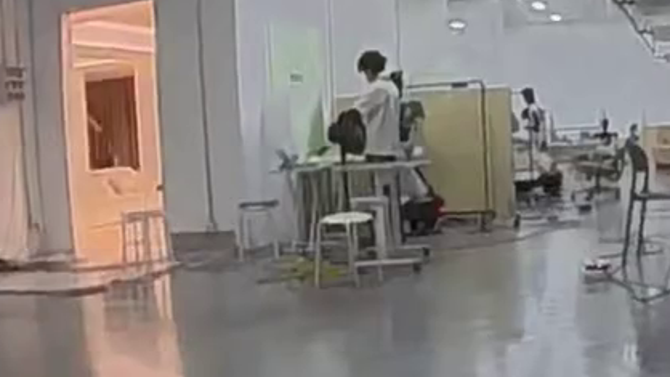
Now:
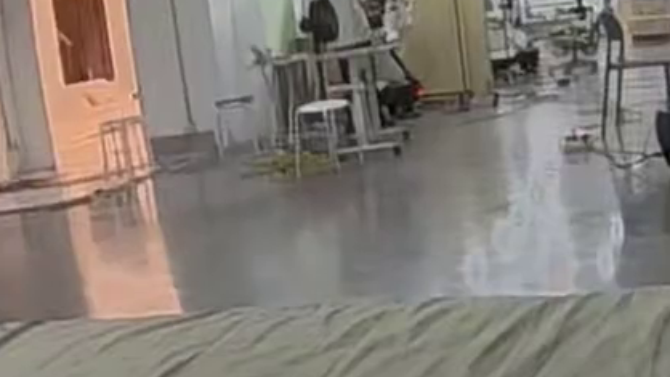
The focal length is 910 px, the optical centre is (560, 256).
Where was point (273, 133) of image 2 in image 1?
[293, 240]
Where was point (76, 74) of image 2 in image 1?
[102, 160]
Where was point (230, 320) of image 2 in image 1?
out of view
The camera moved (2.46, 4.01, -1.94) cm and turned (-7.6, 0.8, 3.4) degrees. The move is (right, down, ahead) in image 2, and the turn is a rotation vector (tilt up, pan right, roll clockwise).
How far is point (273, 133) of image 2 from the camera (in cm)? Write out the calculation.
Same point in image 1: (293, 240)
Lens distortion: too large to triangulate
Depth ≈ 682.7 cm
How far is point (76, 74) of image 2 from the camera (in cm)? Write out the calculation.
Same point in image 1: (102, 160)
Lens distortion: too large to triangulate
Depth ≈ 716.3 cm
